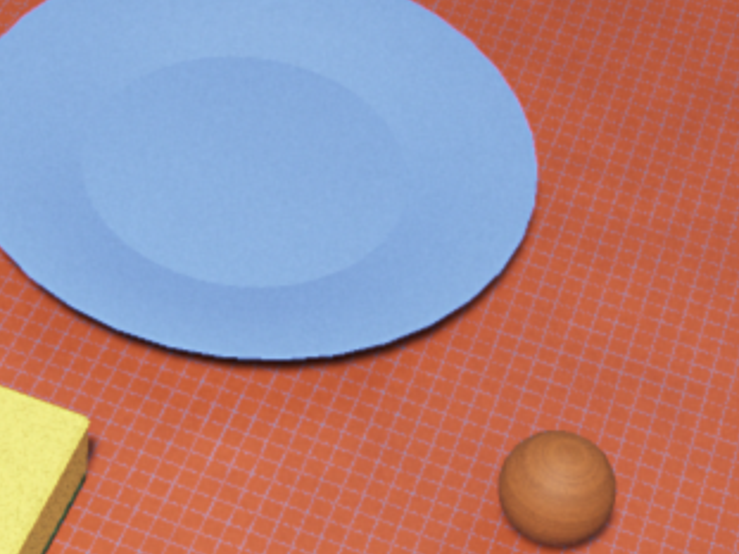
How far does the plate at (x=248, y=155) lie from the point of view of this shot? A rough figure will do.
Roughly 83 cm
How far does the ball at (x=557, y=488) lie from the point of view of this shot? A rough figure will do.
Roughly 69 cm
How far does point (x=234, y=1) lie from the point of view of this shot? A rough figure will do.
Roughly 88 cm
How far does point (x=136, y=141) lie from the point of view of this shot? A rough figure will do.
Roughly 83 cm
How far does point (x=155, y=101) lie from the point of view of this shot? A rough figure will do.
Roughly 85 cm
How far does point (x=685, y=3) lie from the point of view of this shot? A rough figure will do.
Roughly 95 cm
